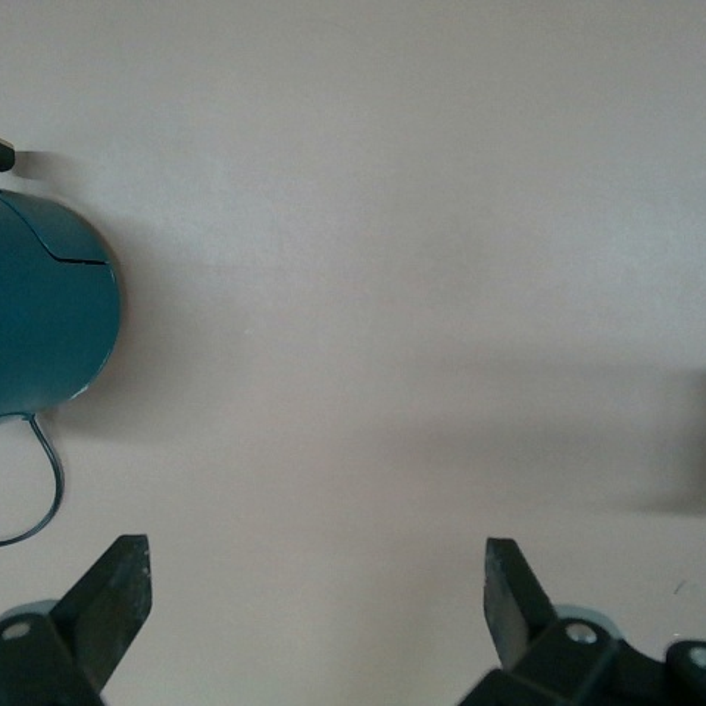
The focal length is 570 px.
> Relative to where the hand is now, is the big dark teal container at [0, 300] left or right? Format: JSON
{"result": "left"}
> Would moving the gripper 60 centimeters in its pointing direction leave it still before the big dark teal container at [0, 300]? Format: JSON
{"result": false}
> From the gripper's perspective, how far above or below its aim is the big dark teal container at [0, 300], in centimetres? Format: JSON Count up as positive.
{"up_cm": 8.3}
